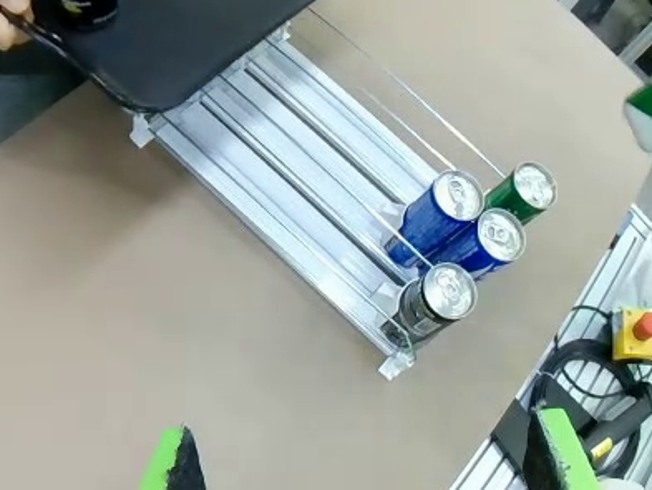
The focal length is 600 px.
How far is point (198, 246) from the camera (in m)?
0.603
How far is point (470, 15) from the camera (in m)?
0.829
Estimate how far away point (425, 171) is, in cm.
70.1
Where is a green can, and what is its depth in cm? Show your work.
Pixel: (526, 193)
Edge pixels: (506, 178), (539, 213)
Apparent size = sqrt((539 - 506)^2 + (213 - 178)^2) = 48 px
True size ≈ 4.7 cm
Depth = focal length * true size / apparent size = 600 * 4.7 / 48 = 58.8 cm
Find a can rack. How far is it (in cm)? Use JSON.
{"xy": [276, 138], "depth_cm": 66.3}
